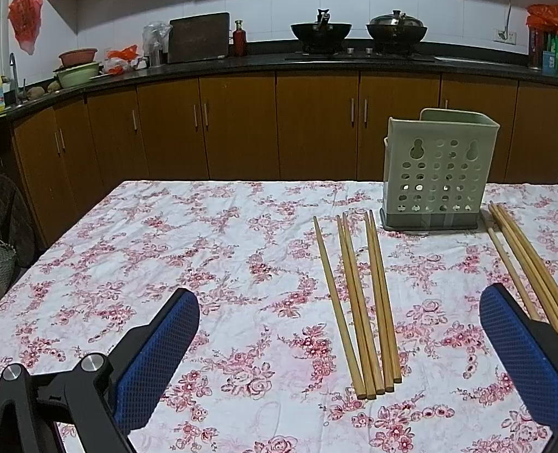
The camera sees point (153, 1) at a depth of 181.3 cm.
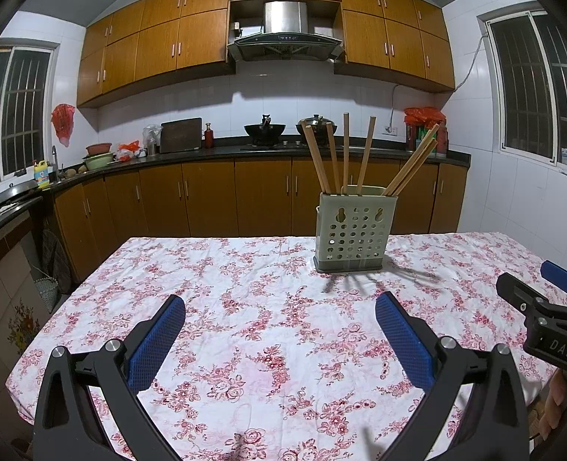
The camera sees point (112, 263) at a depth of 39.9 cm.
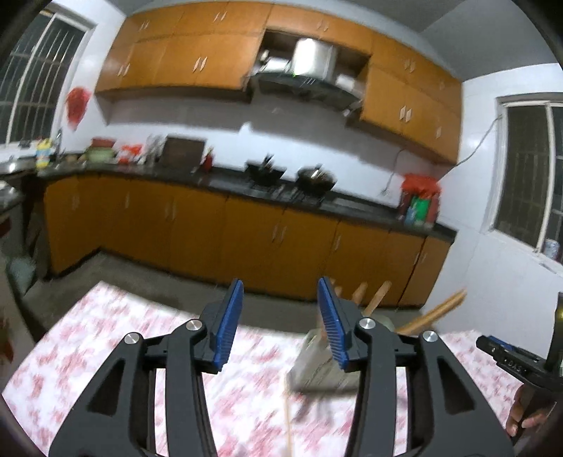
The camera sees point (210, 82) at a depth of 130.7 cm.
